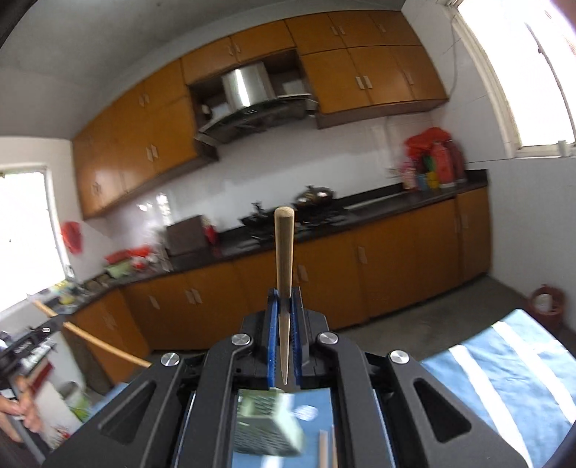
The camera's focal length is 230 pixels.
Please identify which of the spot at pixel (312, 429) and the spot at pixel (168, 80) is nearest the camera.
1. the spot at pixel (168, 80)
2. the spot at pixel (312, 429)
2
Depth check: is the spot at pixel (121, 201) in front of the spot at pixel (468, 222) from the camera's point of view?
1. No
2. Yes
1
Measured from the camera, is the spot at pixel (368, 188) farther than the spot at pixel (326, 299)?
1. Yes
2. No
1
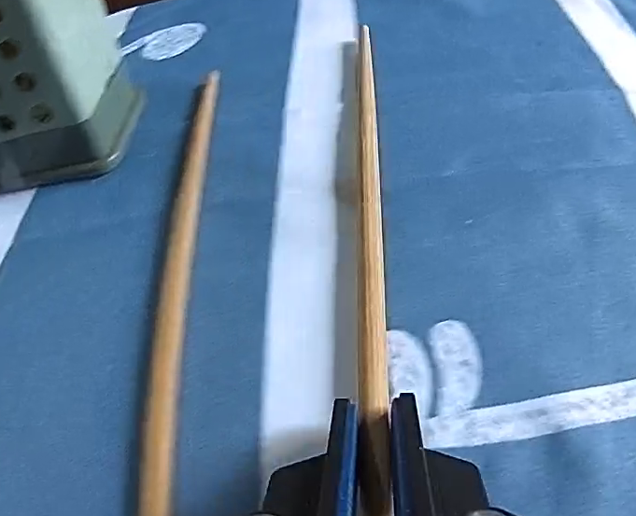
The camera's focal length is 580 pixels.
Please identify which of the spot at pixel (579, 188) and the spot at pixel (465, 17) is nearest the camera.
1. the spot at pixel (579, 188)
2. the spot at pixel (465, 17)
1
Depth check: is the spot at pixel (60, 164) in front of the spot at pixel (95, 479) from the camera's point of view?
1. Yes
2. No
2
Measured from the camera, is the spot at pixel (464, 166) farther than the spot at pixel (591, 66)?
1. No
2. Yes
1
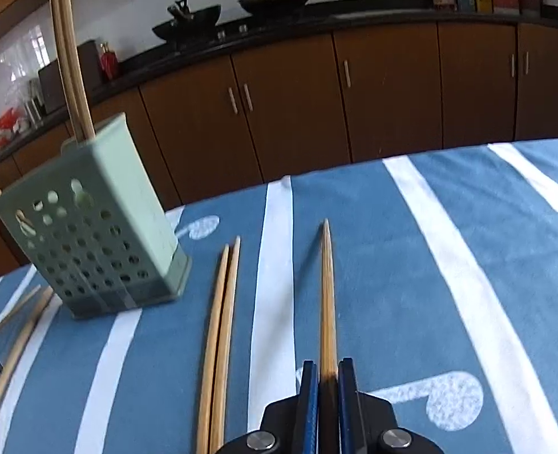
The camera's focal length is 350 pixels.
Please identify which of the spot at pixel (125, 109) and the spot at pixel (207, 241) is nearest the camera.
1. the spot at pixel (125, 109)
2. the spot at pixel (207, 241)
2
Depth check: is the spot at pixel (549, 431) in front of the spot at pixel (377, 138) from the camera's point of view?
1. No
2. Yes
2
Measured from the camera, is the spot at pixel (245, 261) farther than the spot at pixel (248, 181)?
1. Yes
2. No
2
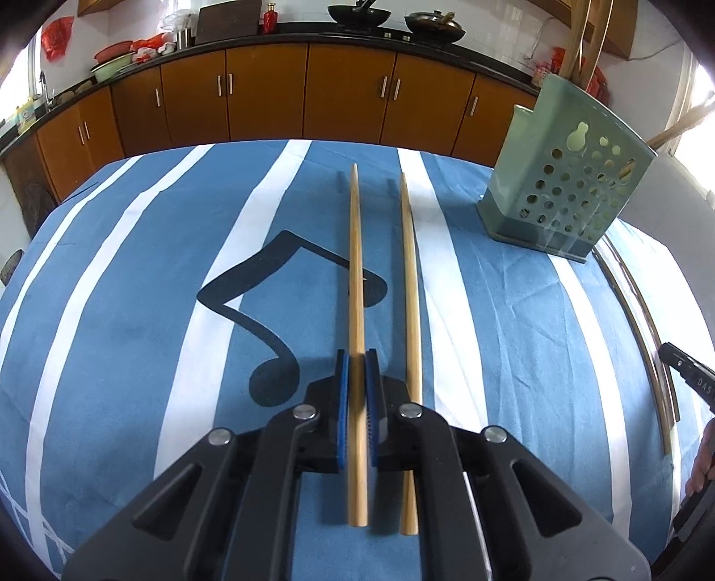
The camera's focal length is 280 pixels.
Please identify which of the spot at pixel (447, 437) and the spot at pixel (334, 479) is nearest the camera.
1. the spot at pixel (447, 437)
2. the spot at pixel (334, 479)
1
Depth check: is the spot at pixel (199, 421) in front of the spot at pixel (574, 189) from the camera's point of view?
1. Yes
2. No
1
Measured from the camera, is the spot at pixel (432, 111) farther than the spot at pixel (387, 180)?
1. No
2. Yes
2
